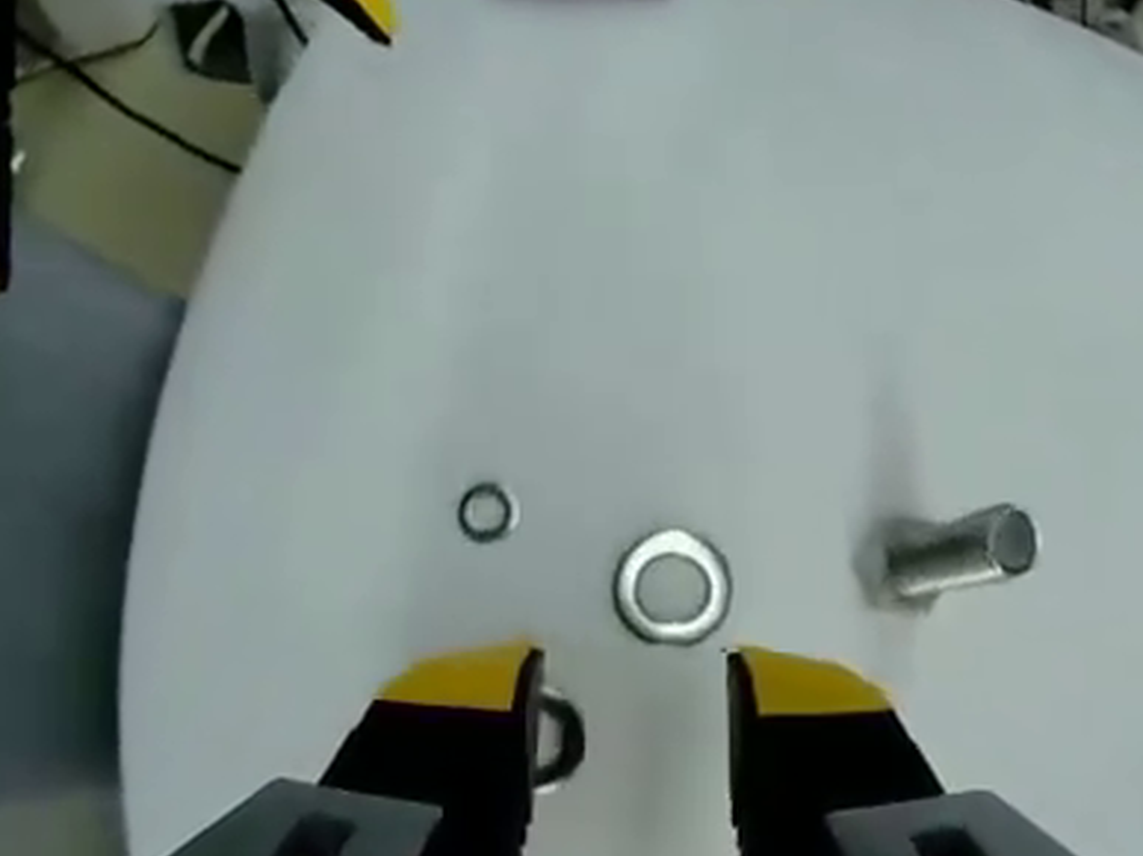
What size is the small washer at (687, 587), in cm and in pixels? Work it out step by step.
Actual size ≈ 3.3 cm
Edge pixels: (615, 587), (728, 587)
Size in pixels = 728 − 615 = 113 px
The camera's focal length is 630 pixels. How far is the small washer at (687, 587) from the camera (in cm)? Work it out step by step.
Distance = focal length × actual size / size in pixels = 630 × 3.3 / 113 = 18.4 cm
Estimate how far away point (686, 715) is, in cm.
16.4
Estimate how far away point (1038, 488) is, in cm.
18.7
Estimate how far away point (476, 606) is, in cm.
17.5
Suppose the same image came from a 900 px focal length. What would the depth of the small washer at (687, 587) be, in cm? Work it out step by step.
Distance = focal length × actual size / size in pixels = 900 × 3.3 / 113 = 26.3 cm
